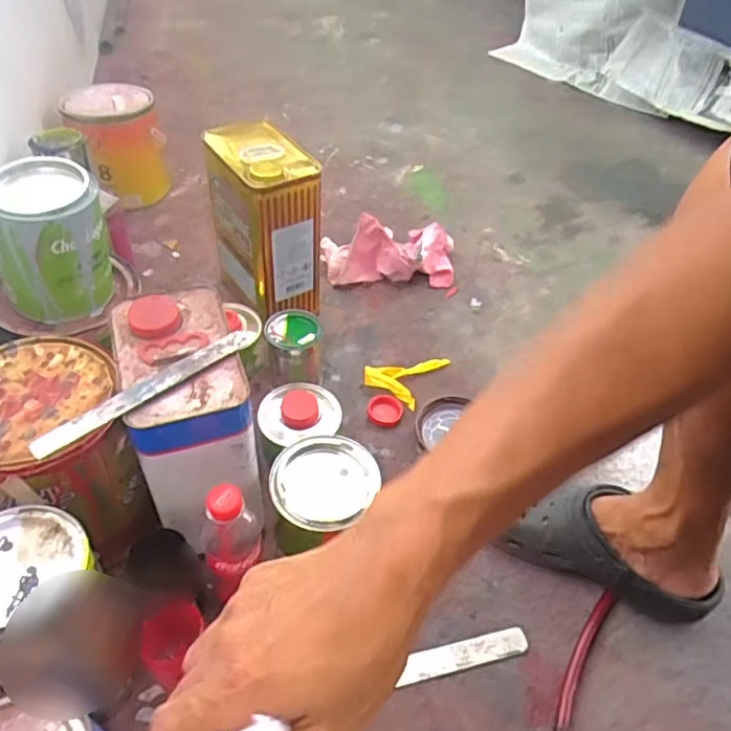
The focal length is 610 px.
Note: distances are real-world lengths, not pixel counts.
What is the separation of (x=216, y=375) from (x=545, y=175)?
40.73 inches

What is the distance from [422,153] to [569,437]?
1.280 metres

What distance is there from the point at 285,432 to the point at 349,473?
142 mm

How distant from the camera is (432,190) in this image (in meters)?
1.278

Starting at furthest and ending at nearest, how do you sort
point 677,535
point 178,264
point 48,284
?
1. point 178,264
2. point 48,284
3. point 677,535

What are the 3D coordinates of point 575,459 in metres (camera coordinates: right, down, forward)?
(0.098, 0.044, 0.284)

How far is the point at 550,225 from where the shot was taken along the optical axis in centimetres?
120.8

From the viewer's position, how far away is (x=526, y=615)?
66.1cm

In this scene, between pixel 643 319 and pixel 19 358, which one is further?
pixel 19 358

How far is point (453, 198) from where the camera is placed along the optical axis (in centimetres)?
123.4

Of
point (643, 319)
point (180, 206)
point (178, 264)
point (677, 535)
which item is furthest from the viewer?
point (180, 206)

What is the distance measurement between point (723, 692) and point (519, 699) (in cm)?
21.0

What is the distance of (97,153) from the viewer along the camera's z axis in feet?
3.679

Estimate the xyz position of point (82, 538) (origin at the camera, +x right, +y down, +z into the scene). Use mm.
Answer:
(-214, 131, 461)

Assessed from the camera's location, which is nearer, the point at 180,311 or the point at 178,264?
the point at 180,311

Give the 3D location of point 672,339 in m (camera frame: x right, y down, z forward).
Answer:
(0.133, -0.011, 0.264)

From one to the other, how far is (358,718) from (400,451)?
1.754ft

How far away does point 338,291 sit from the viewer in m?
1.050

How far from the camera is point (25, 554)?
46.0 centimetres

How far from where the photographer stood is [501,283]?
3.480 ft

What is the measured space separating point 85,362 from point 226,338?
160 mm

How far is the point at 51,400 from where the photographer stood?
582 millimetres

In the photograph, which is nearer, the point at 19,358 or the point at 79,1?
the point at 19,358
